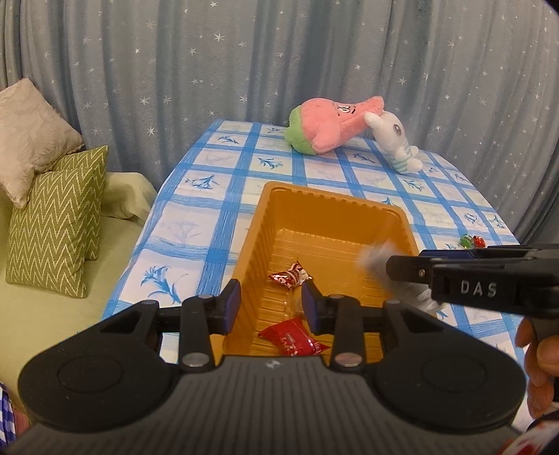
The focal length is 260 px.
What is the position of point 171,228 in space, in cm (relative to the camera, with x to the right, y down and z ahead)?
(-15.0, 1.0, 36.8)

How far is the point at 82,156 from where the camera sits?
696mm

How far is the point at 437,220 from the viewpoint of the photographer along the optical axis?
0.460 meters

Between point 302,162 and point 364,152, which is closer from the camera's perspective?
point 302,162

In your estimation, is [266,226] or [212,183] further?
[212,183]

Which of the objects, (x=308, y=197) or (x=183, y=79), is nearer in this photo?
(x=308, y=197)

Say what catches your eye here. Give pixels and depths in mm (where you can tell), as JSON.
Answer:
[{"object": "white rabbit plush", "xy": [398, 144], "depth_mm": 540}, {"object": "red packet", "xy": [293, 338], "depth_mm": 228}, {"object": "red-and-white candy", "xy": [291, 275], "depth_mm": 313}, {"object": "orange plastic tray", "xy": [273, 210]}, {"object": "pink plush", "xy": [332, 124], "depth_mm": 538}]

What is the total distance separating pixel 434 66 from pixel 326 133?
22.61 inches

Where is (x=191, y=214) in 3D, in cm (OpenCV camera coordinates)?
(-12.7, -1.1, 39.9)

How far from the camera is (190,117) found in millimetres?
804

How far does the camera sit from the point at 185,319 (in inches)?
3.17

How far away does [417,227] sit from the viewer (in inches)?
17.25

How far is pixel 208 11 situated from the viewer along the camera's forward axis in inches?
22.41

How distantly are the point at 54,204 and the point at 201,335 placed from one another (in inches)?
30.61

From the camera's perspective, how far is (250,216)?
1.347 feet

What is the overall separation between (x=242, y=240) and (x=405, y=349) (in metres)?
0.319

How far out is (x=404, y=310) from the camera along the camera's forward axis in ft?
0.276

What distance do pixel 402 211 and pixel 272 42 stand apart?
61.7 centimetres
